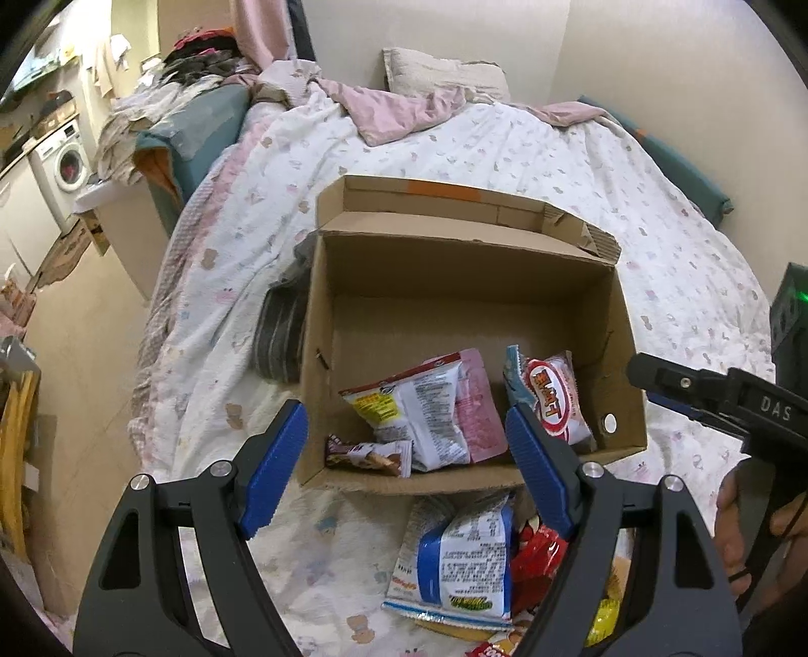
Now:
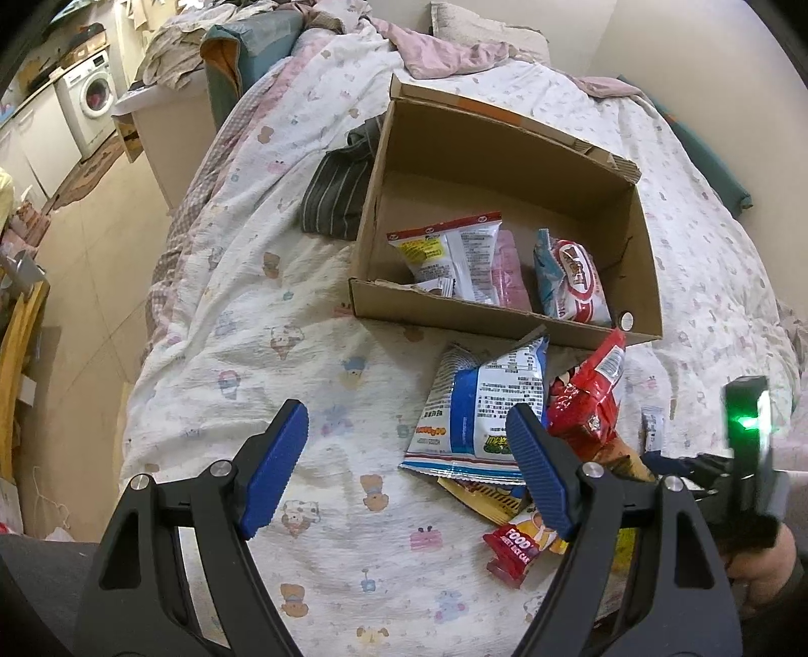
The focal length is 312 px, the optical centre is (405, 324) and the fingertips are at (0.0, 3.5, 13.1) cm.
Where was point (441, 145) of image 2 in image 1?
[386, 270]
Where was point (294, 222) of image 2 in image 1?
[249, 366]
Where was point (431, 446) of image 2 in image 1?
[405, 595]
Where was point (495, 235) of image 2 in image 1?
[455, 374]
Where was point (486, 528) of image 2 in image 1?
[466, 646]
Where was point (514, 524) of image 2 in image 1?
[491, 643]
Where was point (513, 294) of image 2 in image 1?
[484, 422]
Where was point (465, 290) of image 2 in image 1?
[426, 448]
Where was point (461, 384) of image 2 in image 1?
[426, 551]
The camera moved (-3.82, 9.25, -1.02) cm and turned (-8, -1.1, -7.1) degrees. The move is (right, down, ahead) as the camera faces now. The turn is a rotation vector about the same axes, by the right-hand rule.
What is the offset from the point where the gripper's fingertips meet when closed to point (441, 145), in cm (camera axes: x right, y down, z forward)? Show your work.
Same point in image 1: (386, 270)
Lens distortion: too large to triangulate
Estimated depth ≈ 27.6 cm
Right of the camera ≈ 3.6 cm
Down from the camera ≈ -18.0 cm
Offset = (right, down, depth) − fingertips = (3.6, -18.0, 27.6) − (0.0, 3.5, 13.1) = (3.6, -21.5, 14.5) cm
Would closing now pinch that exact spot? no
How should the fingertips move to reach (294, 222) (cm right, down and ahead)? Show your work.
Same point in image 1: (249, 366)
Lens distortion: too large to triangulate
Estimated depth ≈ 31.2 cm
Right of the camera ≈ -12.2 cm
Down from the camera ≈ -11.2 cm
Offset = (right, down, depth) − fingertips = (-12.2, -11.2, 31.2) − (0.0, 3.5, 13.1) = (-12.2, -14.7, 18.1) cm
Would closing now pinch that exact spot? no
